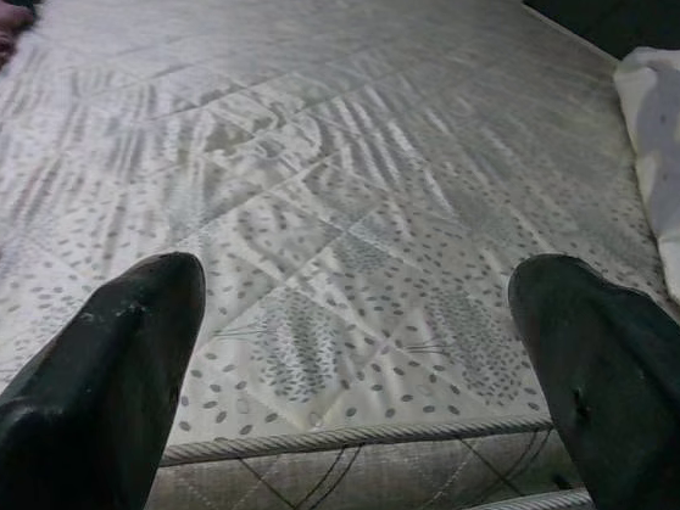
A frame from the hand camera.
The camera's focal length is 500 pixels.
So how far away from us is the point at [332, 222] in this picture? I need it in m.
0.486
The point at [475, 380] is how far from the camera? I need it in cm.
36.9
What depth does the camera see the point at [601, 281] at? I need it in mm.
80
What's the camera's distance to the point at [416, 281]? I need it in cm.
44.0
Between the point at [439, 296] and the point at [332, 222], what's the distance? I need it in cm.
12.8
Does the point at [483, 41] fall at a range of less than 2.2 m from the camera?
Yep.
